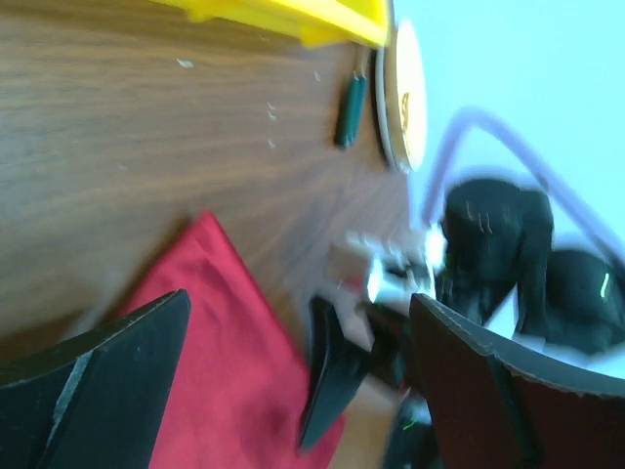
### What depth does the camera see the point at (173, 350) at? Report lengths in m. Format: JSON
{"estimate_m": 0.132}

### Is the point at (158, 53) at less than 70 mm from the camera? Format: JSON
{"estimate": false}

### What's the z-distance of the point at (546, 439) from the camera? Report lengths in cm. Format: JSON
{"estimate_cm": 6.2}

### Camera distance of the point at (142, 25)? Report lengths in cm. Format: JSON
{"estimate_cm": 15.9}

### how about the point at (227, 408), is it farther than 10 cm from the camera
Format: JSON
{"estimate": true}

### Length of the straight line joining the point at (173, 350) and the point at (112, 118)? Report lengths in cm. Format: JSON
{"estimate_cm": 9.2}

